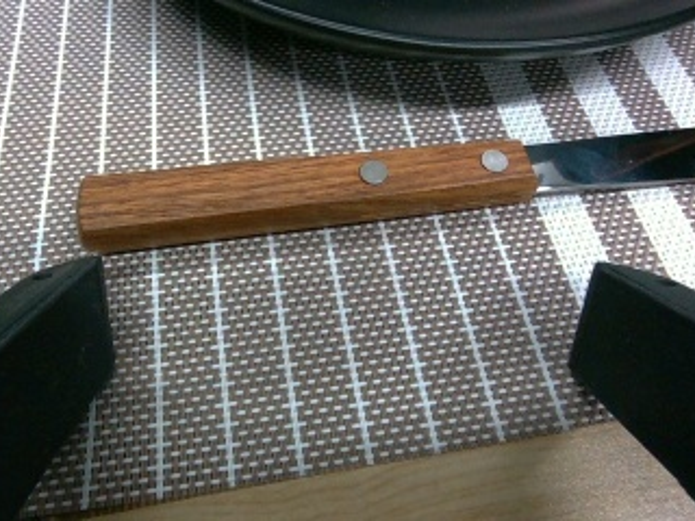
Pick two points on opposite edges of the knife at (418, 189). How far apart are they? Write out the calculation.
Real size ≈ 1.4 cm
Endpoints: (414, 149), (421, 214)
Size in the image = √((421 − 414)² + (214 − 149)²) = 65 px
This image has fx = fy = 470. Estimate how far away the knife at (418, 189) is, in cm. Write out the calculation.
Depth = focal length × real size / size in the image = 470 × 1.4 / 65 = 10.1 cm
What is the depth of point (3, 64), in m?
0.128
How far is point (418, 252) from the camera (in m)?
0.104
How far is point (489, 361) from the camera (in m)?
0.094
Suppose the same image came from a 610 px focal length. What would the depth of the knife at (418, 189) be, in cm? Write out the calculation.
Depth = focal length × real size / size in the image = 610 × 1.4 / 65 = 13.1 cm
